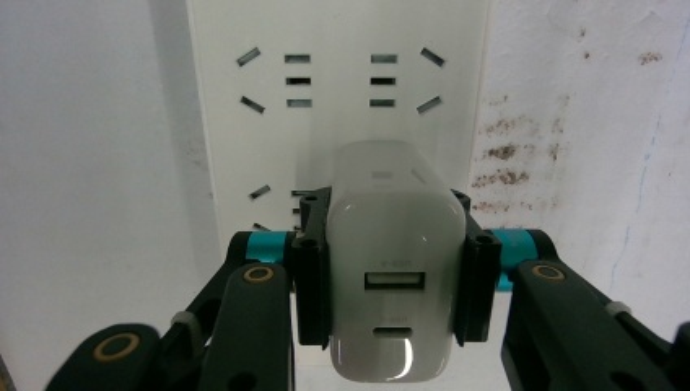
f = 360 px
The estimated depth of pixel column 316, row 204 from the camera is 4.3 in.
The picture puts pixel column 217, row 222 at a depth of 4.8 in.
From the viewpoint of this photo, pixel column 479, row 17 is 3.9 in away.
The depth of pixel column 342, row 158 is 4.3 in.
